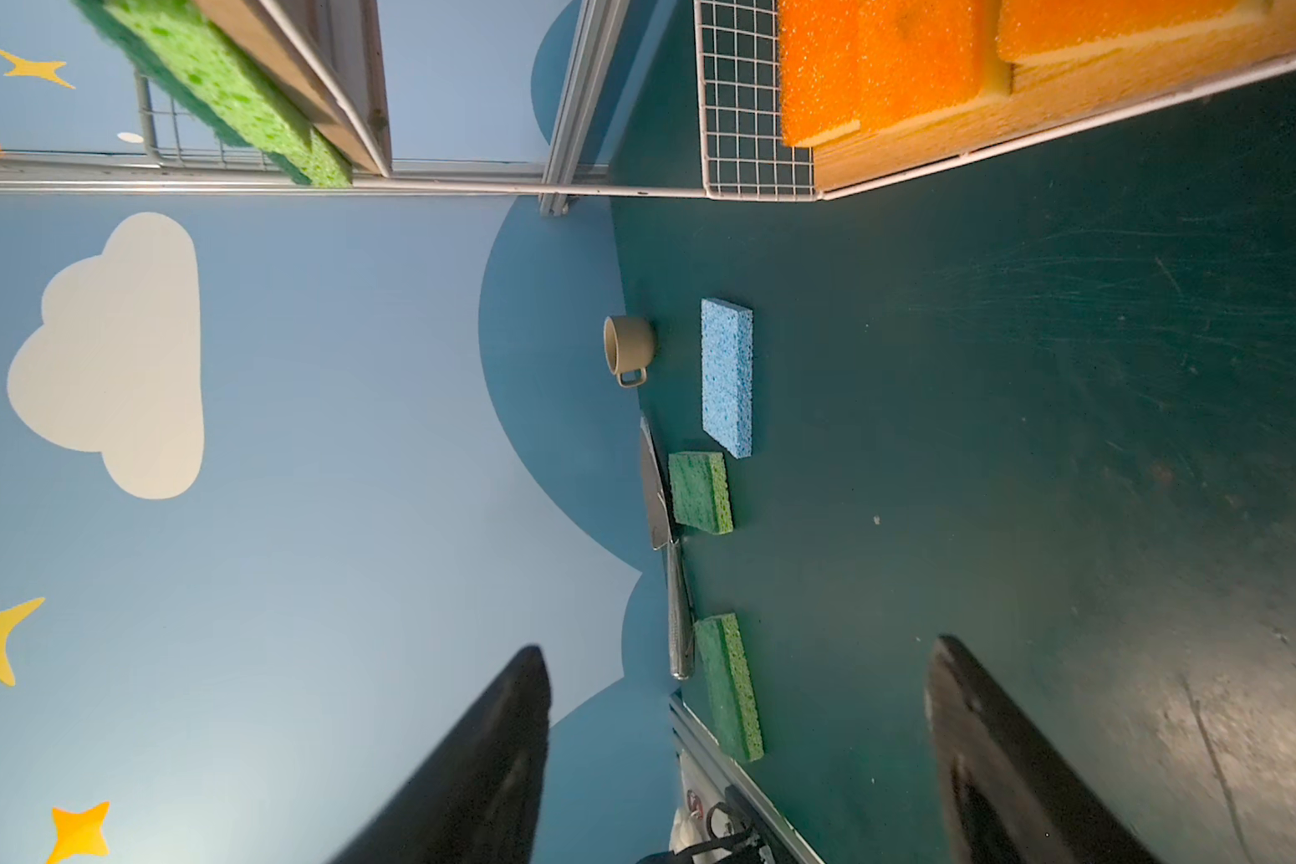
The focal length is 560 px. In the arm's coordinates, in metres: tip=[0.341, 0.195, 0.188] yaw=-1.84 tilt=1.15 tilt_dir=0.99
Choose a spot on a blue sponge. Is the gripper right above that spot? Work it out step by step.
Blue sponge: at (724, 319)
Spot straight below the gripper: (1269, 493)
Error right in the picture ≈ -0.356 m
Error up in the picture ≈ 0.013 m
Picture right, in the arm's axes = (cos(yaw), sin(yaw)) = (cos(-1.84), sin(-1.84)) = (-0.266, -0.964)
Picture up, in the arm's axes = (-sin(yaw), cos(yaw)) = (0.964, -0.266)
Move = error right × picture right + error up × picture up = -0.356 × (-0.266, -0.964) + 0.013 × (0.964, -0.266) = (0.107, 0.340) m
New position = tip + move = (0.341, 0.195) + (0.107, 0.340) = (0.448, 0.535) m
Length of the move = √(0.107² + 0.340²) = 0.356 m
Lined up (within 0.02 m)? 0.356 ≥ 0.02, so no
